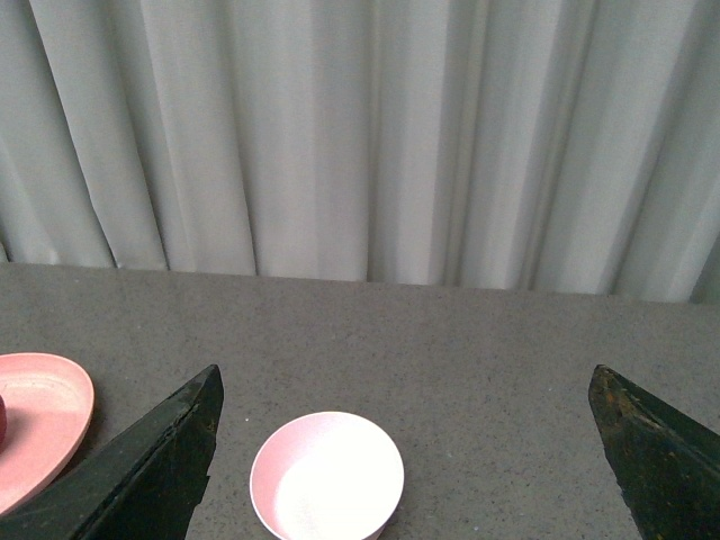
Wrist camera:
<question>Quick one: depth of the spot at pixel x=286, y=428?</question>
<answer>399 mm.</answer>
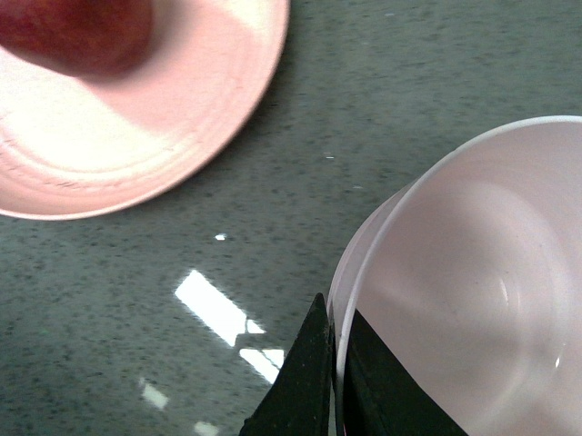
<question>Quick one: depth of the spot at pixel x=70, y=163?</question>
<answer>206 mm.</answer>
